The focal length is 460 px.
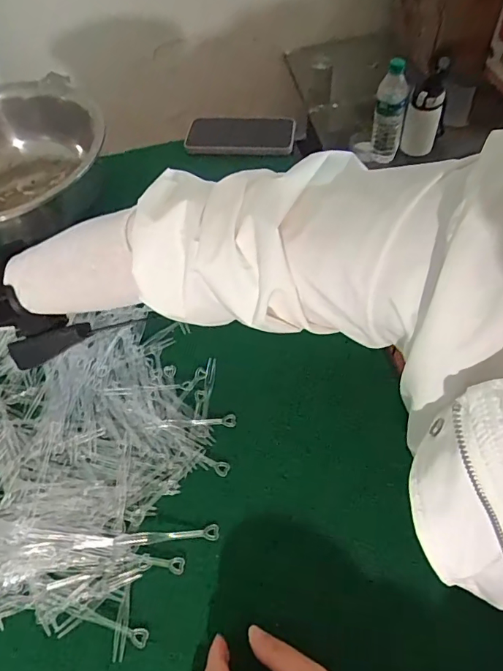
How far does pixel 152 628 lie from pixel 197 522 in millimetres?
84

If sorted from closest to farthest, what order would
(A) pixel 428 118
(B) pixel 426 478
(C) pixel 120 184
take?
1. (B) pixel 426 478
2. (C) pixel 120 184
3. (A) pixel 428 118

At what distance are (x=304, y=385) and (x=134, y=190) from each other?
414 mm

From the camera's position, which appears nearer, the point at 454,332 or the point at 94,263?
the point at 454,332

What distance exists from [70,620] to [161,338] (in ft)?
0.861

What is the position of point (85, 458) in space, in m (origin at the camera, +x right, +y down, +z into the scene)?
(-0.156, 0.116, 0.437)

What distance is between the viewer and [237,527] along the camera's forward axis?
39.9 cm

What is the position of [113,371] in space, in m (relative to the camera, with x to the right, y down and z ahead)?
(-0.142, 0.037, 0.480)

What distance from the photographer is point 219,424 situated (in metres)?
0.448

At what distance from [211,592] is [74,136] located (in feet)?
1.972

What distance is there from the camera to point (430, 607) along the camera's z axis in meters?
0.351

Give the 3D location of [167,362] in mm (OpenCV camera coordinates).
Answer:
(-88, 29, 490)

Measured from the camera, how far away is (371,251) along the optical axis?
25.1 cm

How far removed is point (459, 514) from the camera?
9.53 inches

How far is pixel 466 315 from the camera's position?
0.712 feet

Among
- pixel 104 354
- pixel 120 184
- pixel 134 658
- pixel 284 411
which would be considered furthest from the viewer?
pixel 120 184

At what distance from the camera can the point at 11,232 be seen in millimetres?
569

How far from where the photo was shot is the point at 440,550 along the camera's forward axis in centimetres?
25.7

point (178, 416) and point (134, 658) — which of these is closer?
point (134, 658)

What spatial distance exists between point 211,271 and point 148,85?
127.6cm

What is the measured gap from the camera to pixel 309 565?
0.380 m

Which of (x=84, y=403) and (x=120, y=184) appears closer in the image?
(x=84, y=403)

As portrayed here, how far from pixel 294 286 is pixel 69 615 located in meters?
0.316
